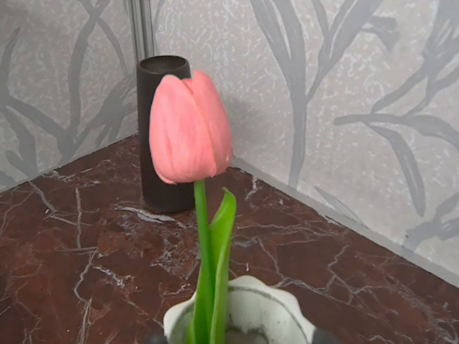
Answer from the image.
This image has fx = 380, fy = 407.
Can you tell whether the pink tulip at (189, 123) is broader than 1.8 in? Yes or no? Answer: no
Please give distance of the pink tulip at (189, 123) from the black cylinder at (166, 196). Answer: approx. 17.3 in
